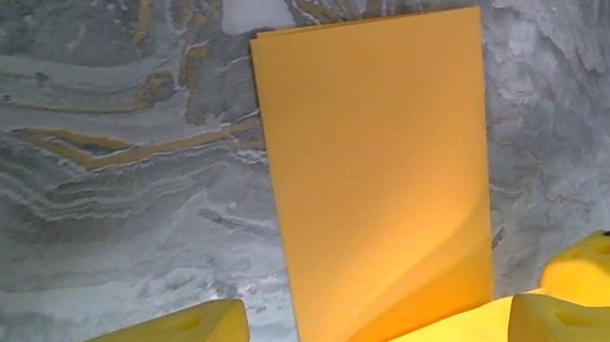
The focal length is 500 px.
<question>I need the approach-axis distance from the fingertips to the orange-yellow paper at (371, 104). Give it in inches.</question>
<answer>3.1 in.</answer>
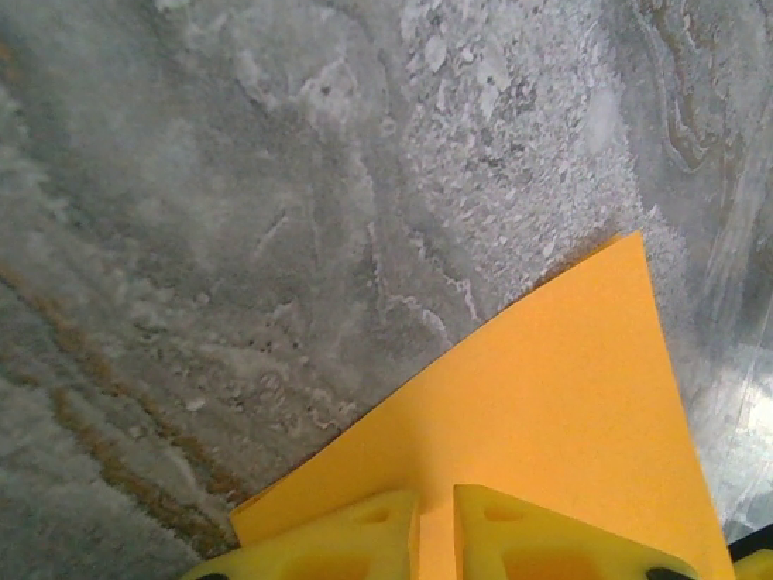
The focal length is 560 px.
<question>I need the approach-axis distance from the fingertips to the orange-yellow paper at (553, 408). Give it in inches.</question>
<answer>1.1 in.</answer>
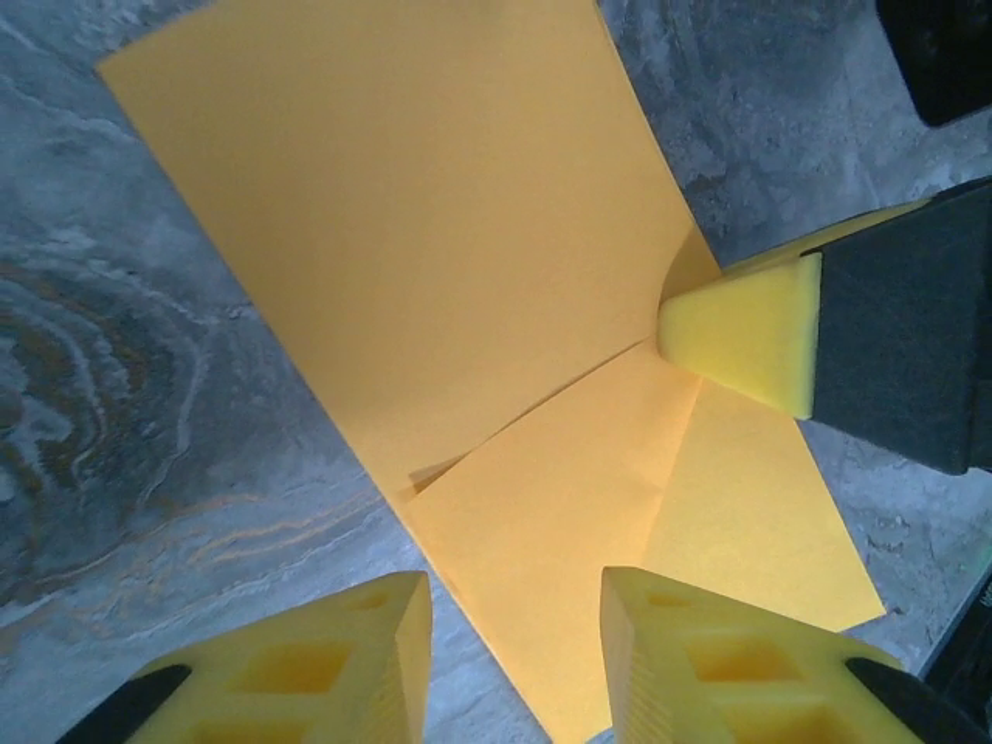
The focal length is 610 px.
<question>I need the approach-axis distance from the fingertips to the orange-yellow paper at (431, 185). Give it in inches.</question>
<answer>2.8 in.</answer>
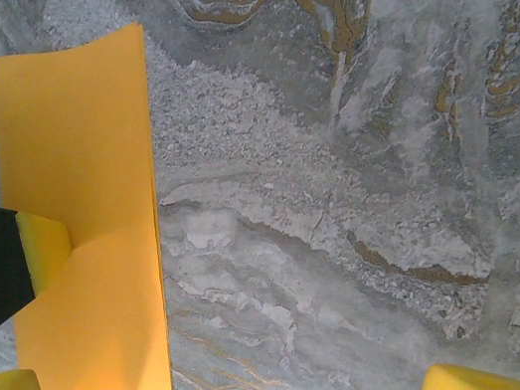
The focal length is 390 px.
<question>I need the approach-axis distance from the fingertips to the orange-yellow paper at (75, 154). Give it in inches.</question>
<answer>4.9 in.</answer>
